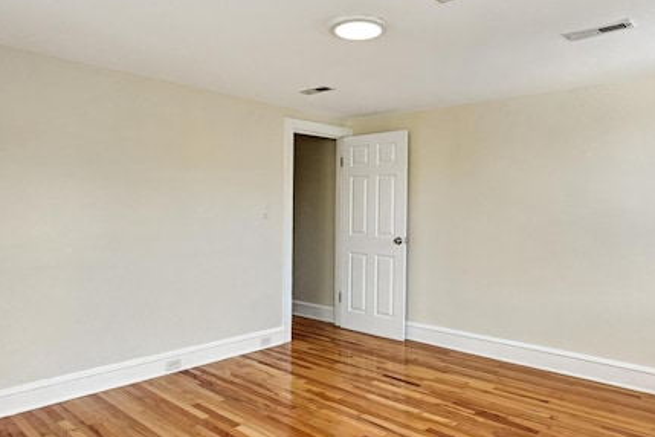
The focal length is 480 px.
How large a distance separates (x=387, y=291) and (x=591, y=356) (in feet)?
6.22

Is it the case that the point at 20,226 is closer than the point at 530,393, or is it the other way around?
the point at 20,226

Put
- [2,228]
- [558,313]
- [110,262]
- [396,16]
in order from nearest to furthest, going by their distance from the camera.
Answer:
1. [396,16]
2. [2,228]
3. [110,262]
4. [558,313]

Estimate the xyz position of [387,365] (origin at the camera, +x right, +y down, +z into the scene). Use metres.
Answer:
(0.50, 1.27, 4.15)

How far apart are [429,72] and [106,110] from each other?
7.89ft

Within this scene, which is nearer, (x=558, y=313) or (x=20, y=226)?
(x=20, y=226)

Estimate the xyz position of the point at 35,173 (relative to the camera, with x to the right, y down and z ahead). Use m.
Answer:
(-1.95, -0.30, 3.08)

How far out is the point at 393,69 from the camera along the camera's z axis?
11.4ft

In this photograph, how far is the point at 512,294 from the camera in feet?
14.4

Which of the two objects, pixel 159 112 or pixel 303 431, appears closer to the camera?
pixel 303 431

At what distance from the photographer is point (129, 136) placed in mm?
3561

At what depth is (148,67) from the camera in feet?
11.2

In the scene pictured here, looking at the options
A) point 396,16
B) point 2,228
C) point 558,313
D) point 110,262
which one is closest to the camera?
point 396,16

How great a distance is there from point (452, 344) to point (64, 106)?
3.94 m

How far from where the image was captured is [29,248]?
3059 mm

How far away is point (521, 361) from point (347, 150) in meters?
2.72

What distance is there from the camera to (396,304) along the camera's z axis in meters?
5.00

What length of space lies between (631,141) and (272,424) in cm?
338

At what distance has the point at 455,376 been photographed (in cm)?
393

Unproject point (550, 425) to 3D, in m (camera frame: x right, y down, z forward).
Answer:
(1.39, 1.30, 3.09)

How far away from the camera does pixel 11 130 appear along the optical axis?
9.75 ft

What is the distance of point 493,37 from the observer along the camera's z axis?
2817 millimetres

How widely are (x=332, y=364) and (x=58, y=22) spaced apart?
3240 millimetres
